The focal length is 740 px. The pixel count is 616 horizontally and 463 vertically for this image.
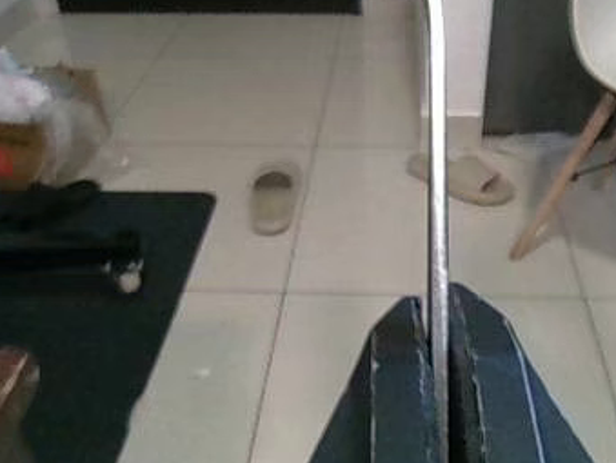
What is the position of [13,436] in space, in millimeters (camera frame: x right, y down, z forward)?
(-111, 78, 294)

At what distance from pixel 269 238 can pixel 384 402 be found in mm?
1362

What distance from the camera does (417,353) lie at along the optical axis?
0.284ft

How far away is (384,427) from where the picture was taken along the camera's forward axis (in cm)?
7.8

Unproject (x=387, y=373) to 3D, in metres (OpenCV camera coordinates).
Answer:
(0.009, 0.016, 0.084)

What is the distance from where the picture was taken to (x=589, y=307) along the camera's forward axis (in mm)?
1221

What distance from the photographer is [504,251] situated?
4.460ft

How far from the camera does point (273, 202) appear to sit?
151.4 cm

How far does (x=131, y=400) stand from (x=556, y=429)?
3.673 ft

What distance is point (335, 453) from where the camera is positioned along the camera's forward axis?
0.263 ft

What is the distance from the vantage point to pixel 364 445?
0.077 metres

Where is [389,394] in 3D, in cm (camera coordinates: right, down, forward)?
(0.9, 1.8, 8.2)

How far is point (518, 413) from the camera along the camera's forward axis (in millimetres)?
75

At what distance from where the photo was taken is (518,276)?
1.299 meters
